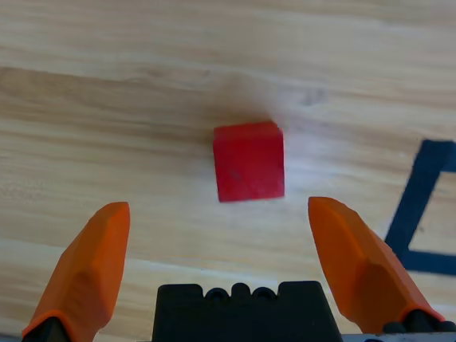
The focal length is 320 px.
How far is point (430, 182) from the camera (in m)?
0.219
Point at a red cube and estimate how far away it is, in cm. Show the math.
Position in the image: (249, 149)
Edge pixels: (214, 164), (283, 158)
Size in pixels = √((283 − 214)² + (164 − 158)²) = 69 px
True size ≈ 3.9 cm
Depth = focal length × true size / size in pixels = 320 × 3.9 / 69 = 18.1 cm
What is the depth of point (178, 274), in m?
0.265
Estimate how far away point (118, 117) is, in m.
0.220
